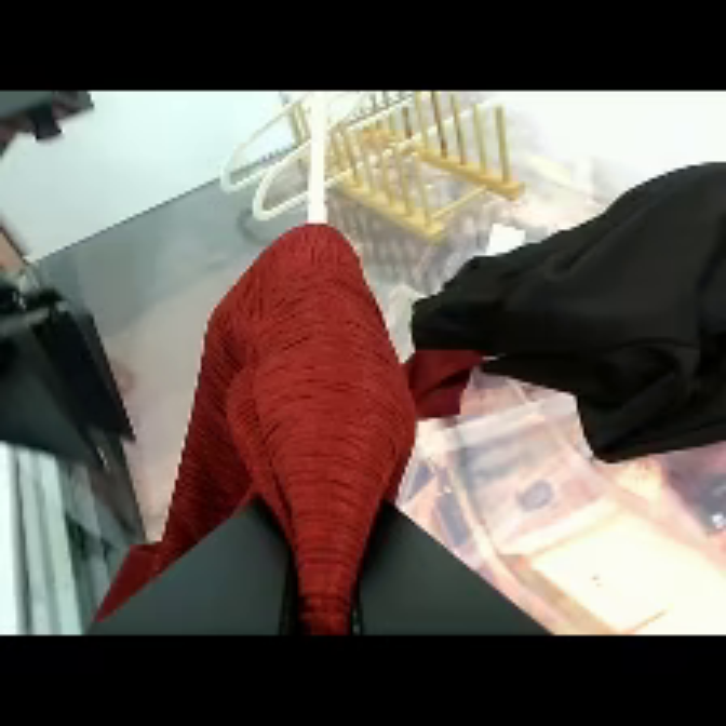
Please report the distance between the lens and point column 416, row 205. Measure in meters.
about 0.89 m
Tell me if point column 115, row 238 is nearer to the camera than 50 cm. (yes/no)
no
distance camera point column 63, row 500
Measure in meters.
about 0.69 m
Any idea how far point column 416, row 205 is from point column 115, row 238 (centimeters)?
about 48 cm
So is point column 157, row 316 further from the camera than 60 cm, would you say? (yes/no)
yes
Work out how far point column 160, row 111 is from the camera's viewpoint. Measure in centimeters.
about 112 cm
